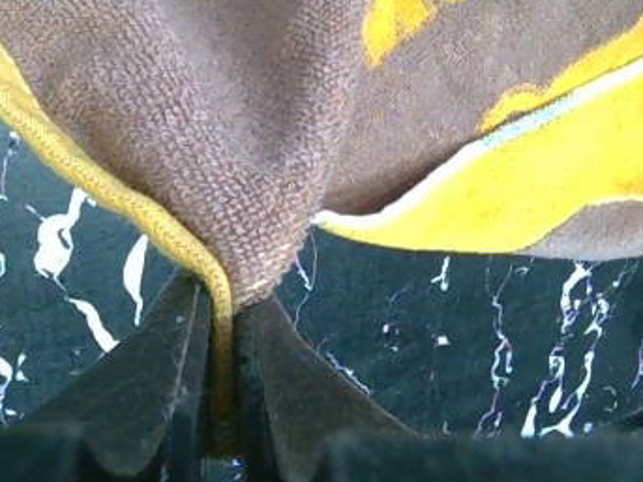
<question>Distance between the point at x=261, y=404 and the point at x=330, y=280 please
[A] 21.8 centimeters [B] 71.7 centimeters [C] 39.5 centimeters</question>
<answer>[A]</answer>
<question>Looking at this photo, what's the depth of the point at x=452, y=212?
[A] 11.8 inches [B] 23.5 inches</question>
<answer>[A]</answer>
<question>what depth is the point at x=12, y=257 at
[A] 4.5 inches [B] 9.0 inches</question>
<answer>[B]</answer>
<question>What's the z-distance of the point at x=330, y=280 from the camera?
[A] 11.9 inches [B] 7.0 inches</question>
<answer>[A]</answer>
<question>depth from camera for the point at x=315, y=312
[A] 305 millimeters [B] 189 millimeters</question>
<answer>[A]</answer>
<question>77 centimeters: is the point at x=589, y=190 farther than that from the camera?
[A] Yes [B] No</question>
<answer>[B]</answer>
